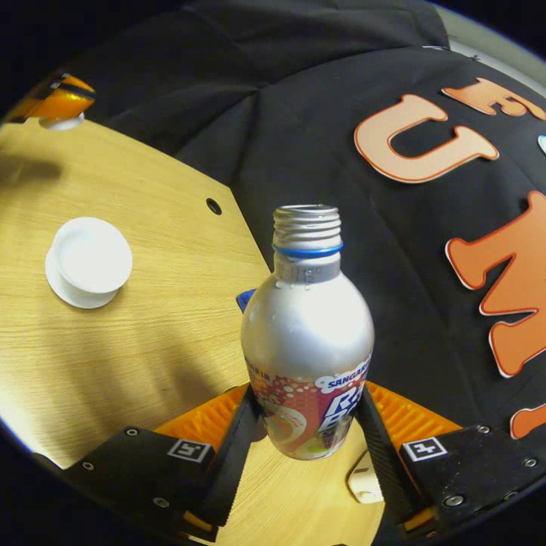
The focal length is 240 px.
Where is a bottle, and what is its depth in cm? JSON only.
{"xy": [307, 323], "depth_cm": 8.8}
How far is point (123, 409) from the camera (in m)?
0.156
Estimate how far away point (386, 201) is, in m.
0.514
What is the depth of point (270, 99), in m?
0.637
